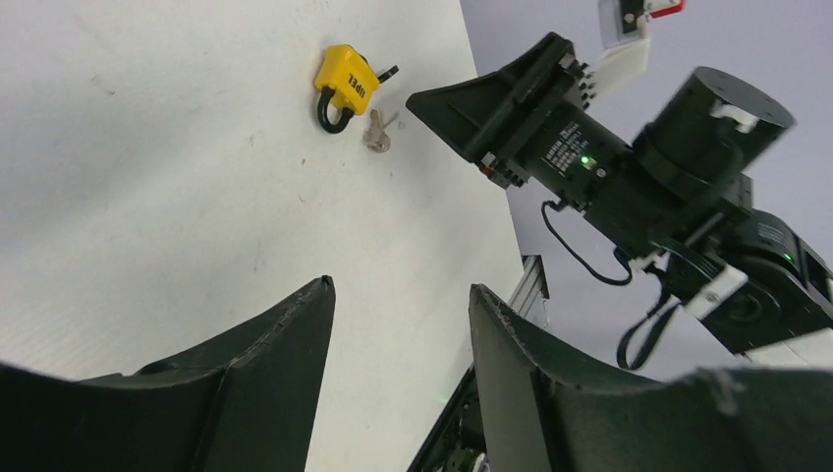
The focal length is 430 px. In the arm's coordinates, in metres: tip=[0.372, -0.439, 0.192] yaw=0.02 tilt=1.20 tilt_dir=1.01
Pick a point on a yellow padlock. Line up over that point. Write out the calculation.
Yellow padlock: at (348, 83)
Going straight down, the gripper lands at: (166, 269)
Error right in the image ≈ 0.119 m
Error up in the image ≈ 0.142 m
Image right, in the arm's axes = (cos(yaw), sin(yaw)) = (cos(0.02), sin(0.02)) = (1.000, 0.020)
Image up, in the arm's axes = (-sin(yaw), cos(yaw)) = (-0.020, 1.000)
Move = error right · image right + error up · image up = 0.119 · (1.000, 0.020) + 0.142 · (-0.020, 1.000) = (0.116, 0.144) m
New position = tip + move = (0.372, -0.439) + (0.116, 0.144) = (0.488, -0.295) m
Length of the move = √(0.116² + 0.144²) = 0.185 m
Already lined up (within 0.02 m)? 0.185 ≥ 0.02, so no
